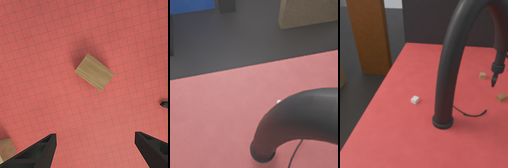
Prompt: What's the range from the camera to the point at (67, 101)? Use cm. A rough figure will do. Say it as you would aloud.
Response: sixteen centimetres

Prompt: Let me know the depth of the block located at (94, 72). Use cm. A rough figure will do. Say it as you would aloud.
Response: thirteen centimetres

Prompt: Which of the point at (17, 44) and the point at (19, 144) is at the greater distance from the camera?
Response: the point at (19, 144)

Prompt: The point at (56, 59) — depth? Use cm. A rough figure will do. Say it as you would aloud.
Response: fifteen centimetres

